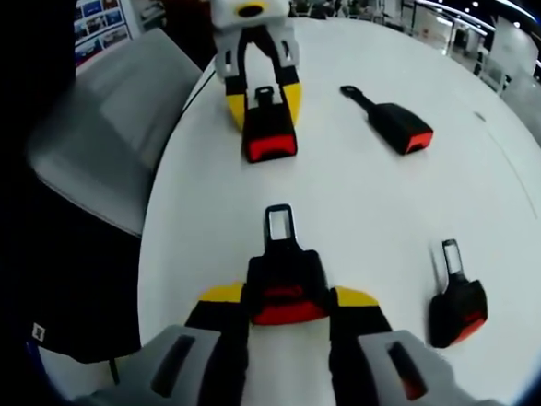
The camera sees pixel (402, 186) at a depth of 6.0 inches.
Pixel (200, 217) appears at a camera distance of 6.7 inches.
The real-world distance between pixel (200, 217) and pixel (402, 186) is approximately 7.6 inches.
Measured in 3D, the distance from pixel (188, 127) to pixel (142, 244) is 7.0 inches.
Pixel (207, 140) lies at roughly 9.0 inches from the camera.
